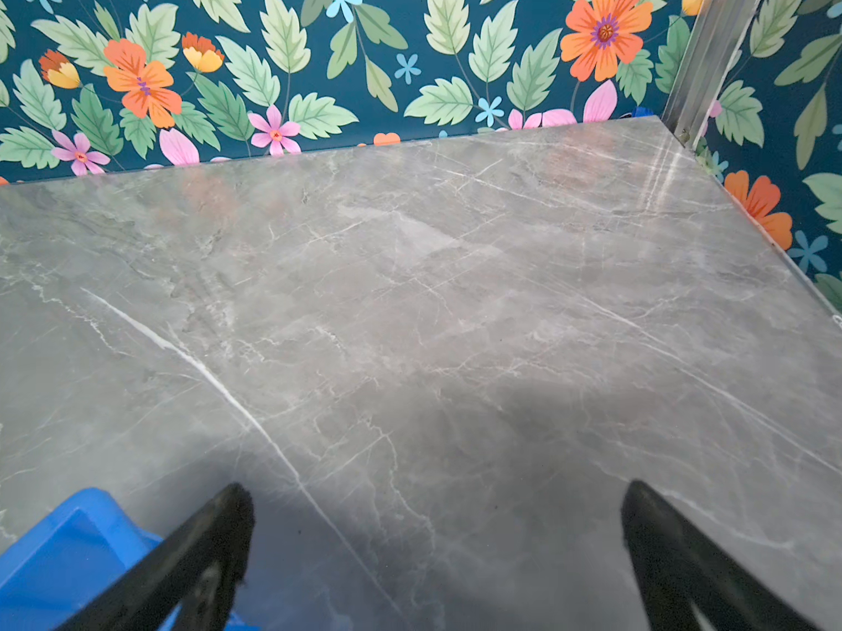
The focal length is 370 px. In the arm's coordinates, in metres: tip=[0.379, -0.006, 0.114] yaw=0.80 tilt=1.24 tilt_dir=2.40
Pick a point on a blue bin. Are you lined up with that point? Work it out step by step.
Blue bin: pixel (84, 544)
Going straight down, the gripper lands at: (451, 574)
Gap right in the picture ≈ -0.141 m
Gap up in the picture ≈ 0.006 m
Picture right, in the arm's axes = (cos(yaw), sin(yaw)) = (cos(0.80), sin(0.80)) = (0.697, 0.717)
Picture up, in the arm's axes = (-sin(yaw), cos(yaw)) = (-0.717, 0.697)
Move = gap right * picture right + gap up * picture up = -0.141 * (0.697, 0.717) + 0.006 * (-0.717, 0.697) = (-0.103, -0.097) m
New position = tip + move = (0.379, -0.006) + (-0.103, -0.097) = (0.276, -0.103) m
Length of the move = sqrt((-0.103)^2 + (-0.097)^2) = 0.141 m
Lined up (within 0.02 m)? 0.141 >= 0.02, so no
